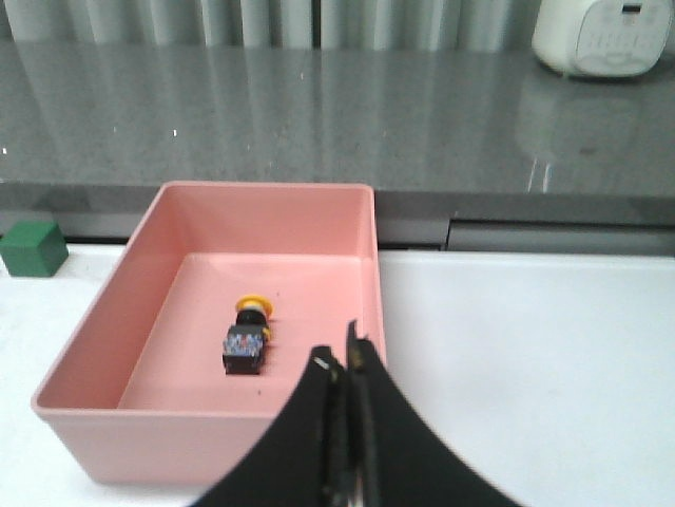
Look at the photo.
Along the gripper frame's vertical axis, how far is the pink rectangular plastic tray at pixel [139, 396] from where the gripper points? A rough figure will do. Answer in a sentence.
Offset is 224 millimetres down.

